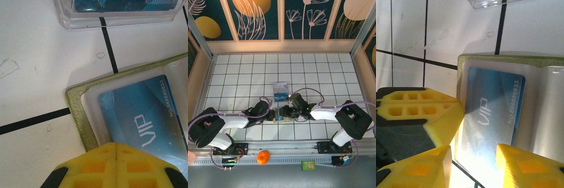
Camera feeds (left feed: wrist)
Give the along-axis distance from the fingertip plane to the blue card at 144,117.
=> About 17 mm along the axis.
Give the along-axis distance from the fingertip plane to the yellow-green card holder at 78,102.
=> About 13 mm along the axis.
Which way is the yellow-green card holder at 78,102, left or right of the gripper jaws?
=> Hmm, left.
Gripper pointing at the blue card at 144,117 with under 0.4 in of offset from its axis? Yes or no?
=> No.
